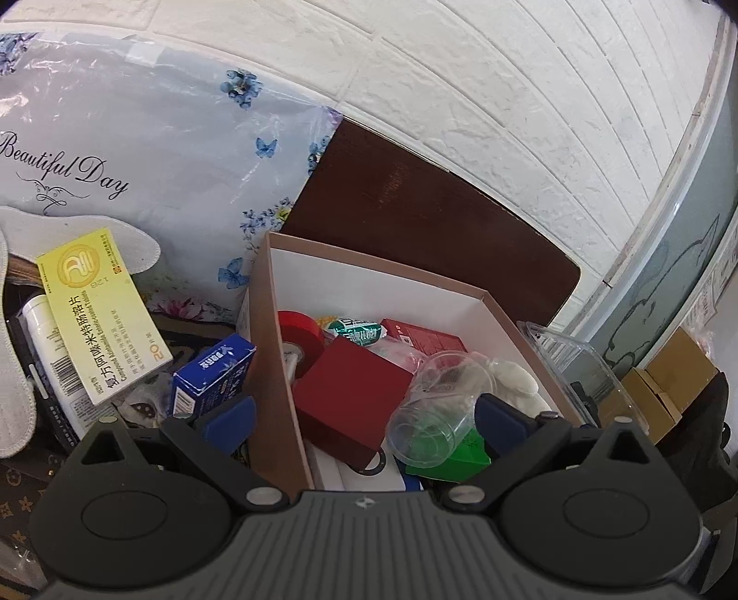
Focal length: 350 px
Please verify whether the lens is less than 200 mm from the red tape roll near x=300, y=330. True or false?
false
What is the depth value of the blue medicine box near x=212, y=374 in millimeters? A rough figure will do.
163
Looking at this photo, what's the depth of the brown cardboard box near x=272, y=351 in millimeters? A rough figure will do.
206
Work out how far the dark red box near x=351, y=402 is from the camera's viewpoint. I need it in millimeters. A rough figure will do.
228
